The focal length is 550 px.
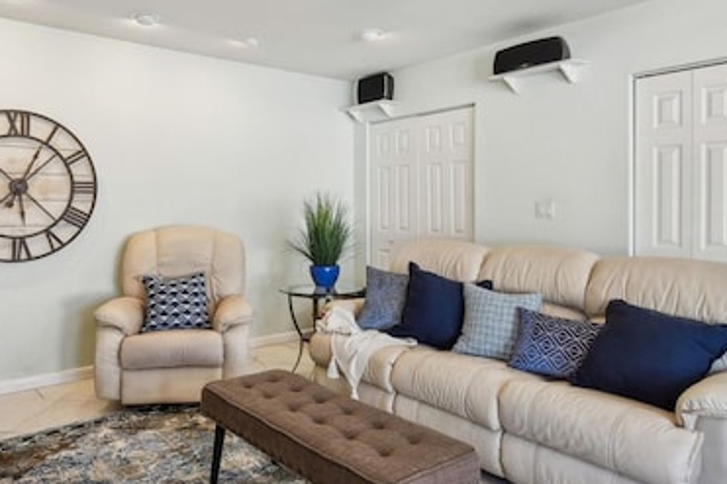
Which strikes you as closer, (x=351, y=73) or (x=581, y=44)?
(x=581, y=44)

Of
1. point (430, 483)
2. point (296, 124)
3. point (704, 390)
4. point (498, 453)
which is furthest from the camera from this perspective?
point (296, 124)

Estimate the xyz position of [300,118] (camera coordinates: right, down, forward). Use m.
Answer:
(-0.59, -1.13, 4.89)

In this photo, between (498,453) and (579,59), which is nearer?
(498,453)

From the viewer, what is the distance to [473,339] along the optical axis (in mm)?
2926

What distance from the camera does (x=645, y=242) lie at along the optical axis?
347 centimetres

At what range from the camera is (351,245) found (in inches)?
208

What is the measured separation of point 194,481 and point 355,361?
1017mm

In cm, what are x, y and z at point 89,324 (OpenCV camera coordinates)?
(-195, 58, 372)

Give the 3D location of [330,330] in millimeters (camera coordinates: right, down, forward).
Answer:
(-211, 504, 3227)

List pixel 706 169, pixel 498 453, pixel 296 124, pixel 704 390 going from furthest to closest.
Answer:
pixel 296 124
pixel 706 169
pixel 498 453
pixel 704 390

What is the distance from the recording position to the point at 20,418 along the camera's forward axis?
3.00 metres

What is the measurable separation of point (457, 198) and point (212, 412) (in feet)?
9.07

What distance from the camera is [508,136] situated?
13.3 ft

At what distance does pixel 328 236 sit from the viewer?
14.1 feet

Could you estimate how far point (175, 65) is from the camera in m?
4.03

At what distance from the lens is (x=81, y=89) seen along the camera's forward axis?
3569 millimetres

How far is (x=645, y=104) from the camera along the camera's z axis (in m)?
3.42

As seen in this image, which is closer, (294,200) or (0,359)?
(0,359)

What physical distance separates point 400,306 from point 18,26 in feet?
9.95

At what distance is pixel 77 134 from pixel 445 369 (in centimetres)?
285

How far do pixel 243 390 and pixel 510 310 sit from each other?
1.43m

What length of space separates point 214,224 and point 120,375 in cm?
159
